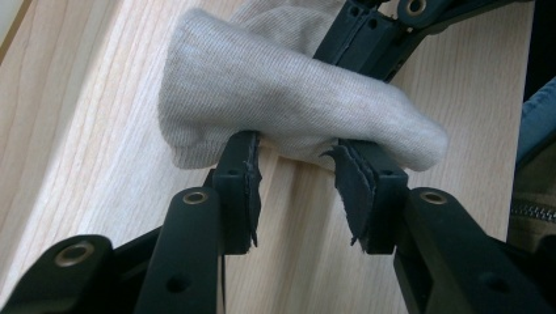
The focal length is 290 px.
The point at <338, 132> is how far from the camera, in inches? Roughly 3.1 inches from the viewpoint.
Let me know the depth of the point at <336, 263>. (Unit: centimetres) The point at <336, 263> sits about 11.7 centimetres away.
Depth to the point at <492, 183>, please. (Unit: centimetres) 12.2 centimetres or so.
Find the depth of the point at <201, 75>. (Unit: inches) 3.1 inches from the camera.
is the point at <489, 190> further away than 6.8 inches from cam No
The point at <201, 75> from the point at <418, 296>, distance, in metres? Around 0.077 metres.
